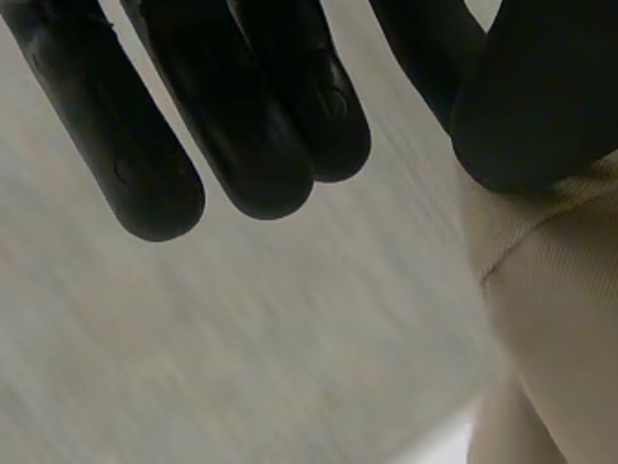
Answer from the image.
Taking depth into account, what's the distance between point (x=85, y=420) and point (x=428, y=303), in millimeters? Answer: 355
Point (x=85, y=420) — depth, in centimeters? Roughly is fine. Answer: 70
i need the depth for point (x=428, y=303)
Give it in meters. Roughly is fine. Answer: 0.74
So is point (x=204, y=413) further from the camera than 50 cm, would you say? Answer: yes
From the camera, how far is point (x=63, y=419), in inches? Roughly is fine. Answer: 28
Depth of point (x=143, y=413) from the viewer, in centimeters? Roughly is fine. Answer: 71
